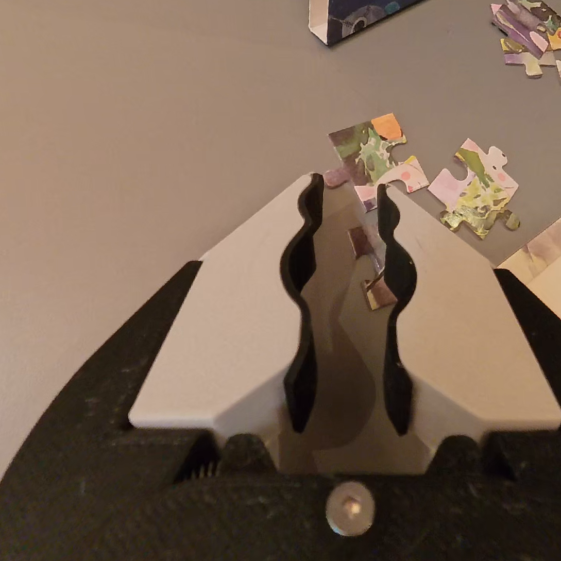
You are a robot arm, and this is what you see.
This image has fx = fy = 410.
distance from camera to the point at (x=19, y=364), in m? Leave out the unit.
0.137

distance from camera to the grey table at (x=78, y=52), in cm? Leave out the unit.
15.0

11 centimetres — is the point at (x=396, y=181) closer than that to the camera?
No

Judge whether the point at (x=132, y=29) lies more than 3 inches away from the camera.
Yes

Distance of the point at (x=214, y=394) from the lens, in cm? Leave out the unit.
7.4

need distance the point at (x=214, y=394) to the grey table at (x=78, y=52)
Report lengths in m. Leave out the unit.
0.137

